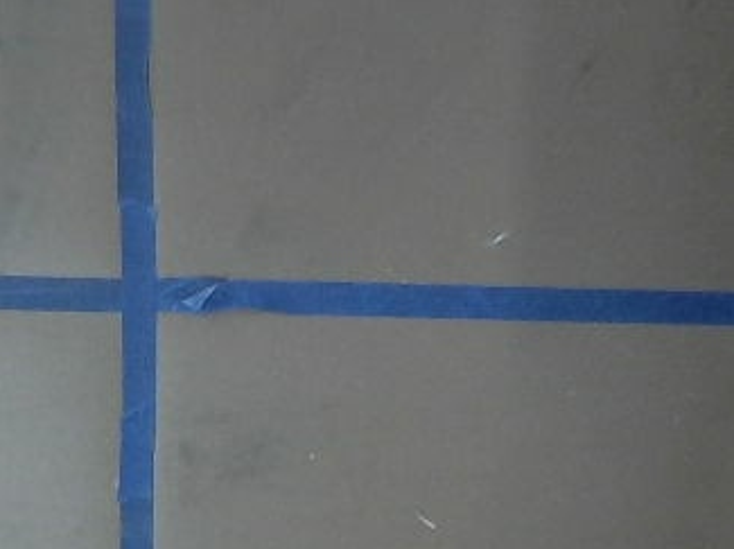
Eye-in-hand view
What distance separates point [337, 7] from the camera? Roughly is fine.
about 11 inches

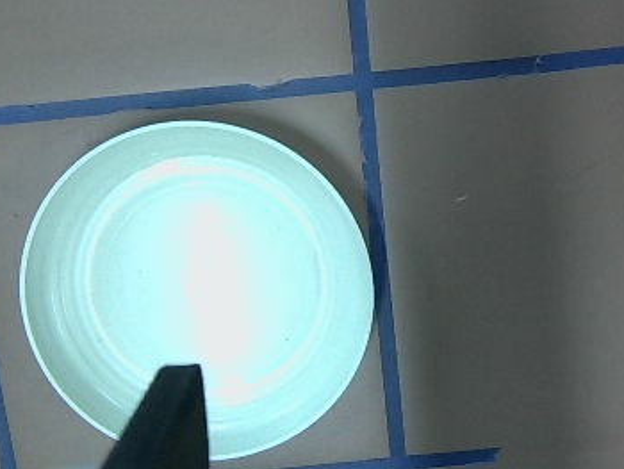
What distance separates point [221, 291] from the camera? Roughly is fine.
about 19 inches

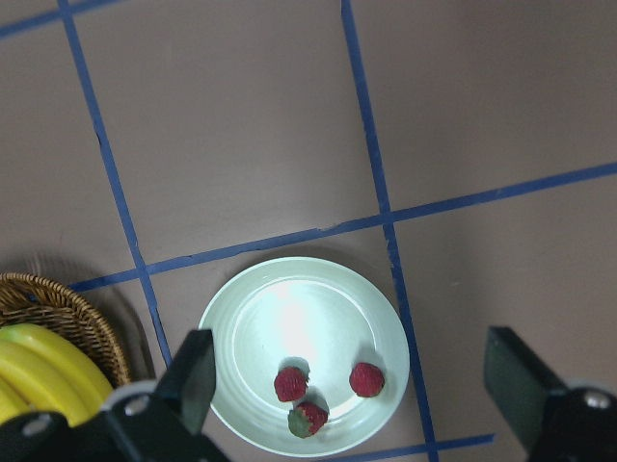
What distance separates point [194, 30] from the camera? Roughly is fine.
about 15 inches

